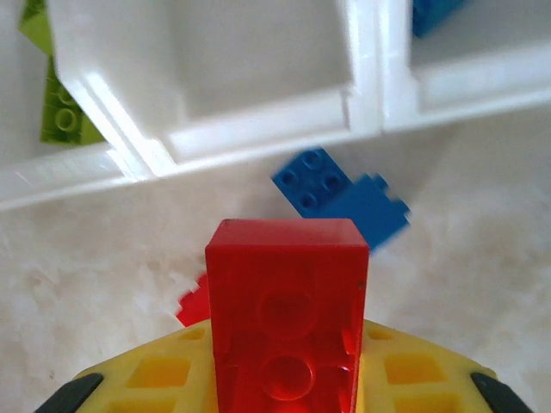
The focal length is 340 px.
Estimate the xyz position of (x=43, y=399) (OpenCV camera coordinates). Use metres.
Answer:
(-0.164, 0.134, 0.237)

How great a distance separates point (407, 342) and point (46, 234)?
25.2 cm

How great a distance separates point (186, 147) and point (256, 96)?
5.8 centimetres

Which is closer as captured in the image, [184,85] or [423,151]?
[423,151]

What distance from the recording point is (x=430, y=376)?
63mm

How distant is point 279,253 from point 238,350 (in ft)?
0.074

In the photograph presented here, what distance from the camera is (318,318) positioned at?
0.066m

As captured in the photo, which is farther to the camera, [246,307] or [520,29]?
[520,29]

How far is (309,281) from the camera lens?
0.064 meters

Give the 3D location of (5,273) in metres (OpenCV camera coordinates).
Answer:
(-0.197, 0.046, 0.244)

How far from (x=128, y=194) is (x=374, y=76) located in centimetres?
16.8

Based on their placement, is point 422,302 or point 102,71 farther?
point 422,302

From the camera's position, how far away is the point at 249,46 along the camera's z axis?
20.3 centimetres

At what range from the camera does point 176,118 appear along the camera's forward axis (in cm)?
19.9

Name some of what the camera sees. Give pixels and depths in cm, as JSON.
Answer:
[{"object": "white plastic three-bin tray", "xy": [258, 142], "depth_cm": 16.9}, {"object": "chunky red plastic brick", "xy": [287, 311], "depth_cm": 6.5}, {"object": "blue four-stud brick", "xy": [313, 179], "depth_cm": 17.6}]

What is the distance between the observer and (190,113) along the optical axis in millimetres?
209

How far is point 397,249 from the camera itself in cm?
18.9

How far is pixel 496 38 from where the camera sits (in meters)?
0.176
